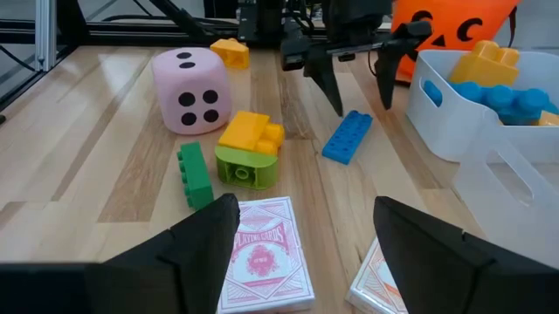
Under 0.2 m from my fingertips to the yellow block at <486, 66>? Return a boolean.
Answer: false
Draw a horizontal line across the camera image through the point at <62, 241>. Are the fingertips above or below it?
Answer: above
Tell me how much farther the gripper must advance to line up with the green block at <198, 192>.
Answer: 0.124 m
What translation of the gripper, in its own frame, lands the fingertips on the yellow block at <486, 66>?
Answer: 0.241 m to the right / 0.039 m up / 0.268 m forward
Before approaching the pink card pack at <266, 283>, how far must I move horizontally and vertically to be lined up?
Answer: 0.020 m to the left / 0.096 m down
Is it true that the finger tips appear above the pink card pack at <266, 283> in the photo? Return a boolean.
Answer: true
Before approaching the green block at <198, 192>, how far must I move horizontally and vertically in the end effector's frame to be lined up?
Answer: 0.081 m to the left / 0.058 m down
